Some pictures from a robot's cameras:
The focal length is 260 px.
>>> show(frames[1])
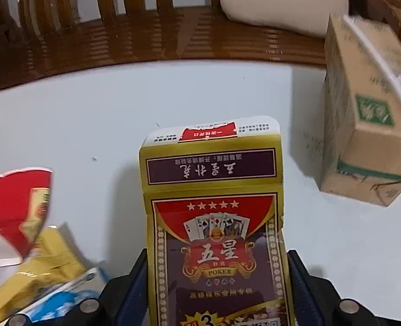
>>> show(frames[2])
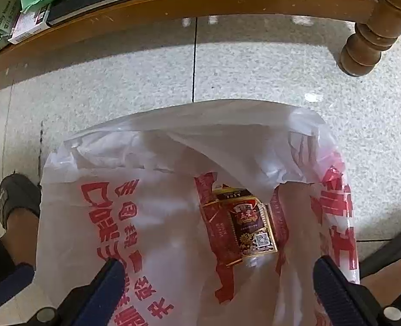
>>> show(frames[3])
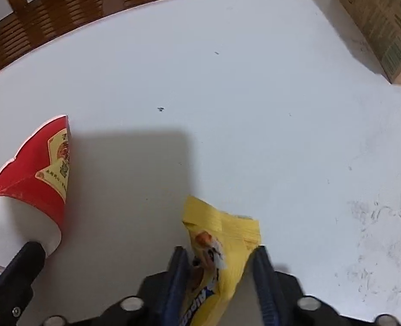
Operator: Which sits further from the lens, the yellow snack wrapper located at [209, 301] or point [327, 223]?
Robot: point [327, 223]
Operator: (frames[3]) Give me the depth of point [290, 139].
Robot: about 14.6 centimetres
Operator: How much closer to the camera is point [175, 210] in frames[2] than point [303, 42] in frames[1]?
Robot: 36.1 centimetres
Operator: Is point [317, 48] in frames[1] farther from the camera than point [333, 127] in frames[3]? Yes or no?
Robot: yes
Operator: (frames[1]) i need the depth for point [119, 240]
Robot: about 16.0 centimetres
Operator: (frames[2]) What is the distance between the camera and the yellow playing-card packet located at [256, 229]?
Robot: about 33.2 centimetres
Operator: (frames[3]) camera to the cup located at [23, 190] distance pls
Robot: about 10.7 centimetres
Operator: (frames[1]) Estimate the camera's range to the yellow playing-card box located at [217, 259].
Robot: about 10.0 centimetres
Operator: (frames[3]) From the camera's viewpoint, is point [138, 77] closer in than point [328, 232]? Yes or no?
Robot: no
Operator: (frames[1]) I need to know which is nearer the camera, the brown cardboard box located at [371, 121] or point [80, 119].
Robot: the brown cardboard box located at [371, 121]
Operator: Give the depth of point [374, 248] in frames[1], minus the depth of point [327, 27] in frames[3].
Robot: -4.9 centimetres
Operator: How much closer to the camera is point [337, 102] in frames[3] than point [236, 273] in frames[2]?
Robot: 17.4 centimetres
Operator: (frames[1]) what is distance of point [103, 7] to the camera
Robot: about 92.1 centimetres
